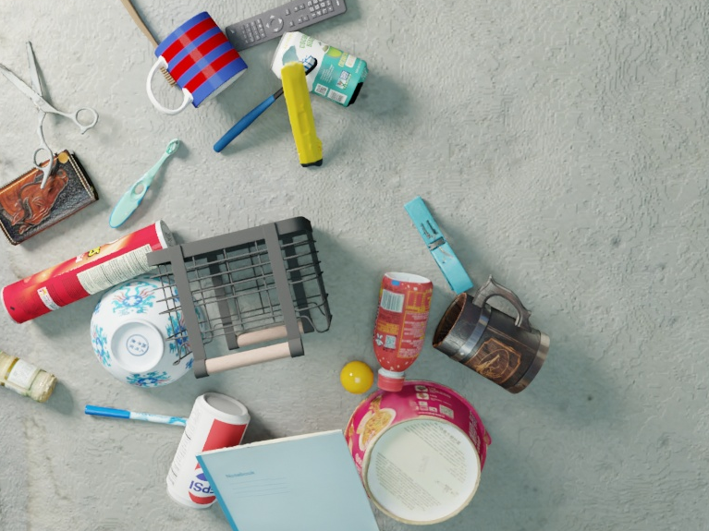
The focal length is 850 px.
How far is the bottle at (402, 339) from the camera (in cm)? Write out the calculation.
Endpoints: (409, 273), (389, 392)
Actual size ≈ 14.2 cm
Size in the image = √((409 − 389)² + (392 − 273)²) = 121 px
Distance from the camera = focal length × actual size / size in the image = 850 × 14.2 / 121 = 99.8 cm
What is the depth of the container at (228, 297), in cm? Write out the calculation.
Endpoints: (147, 261), (310, 222)
Actual size ≈ 18.2 cm
Size in the image = √((310 − 147)² + (261 − 222)²) = 168 px
Distance from the camera = focal length × actual size / size in the image = 850 × 18.2 / 168 = 92.1 cm
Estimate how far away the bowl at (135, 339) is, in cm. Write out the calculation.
Endpoints: (144, 277), (144, 387)
Actual size ≈ 13.3 cm
Size in the image = 387 − 277 = 110 px
Distance from the camera = focal length × actual size / size in the image = 850 × 13.3 / 110 = 102.8 cm
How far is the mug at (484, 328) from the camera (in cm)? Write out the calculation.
Endpoints: (450, 304), (543, 364)
Actual size ≈ 12.7 cm
Size in the image = √((543 − 450)² + (364 − 304)²) = 111 px
Distance from the camera = focal length × actual size / size in the image = 850 × 12.7 / 111 = 97.3 cm
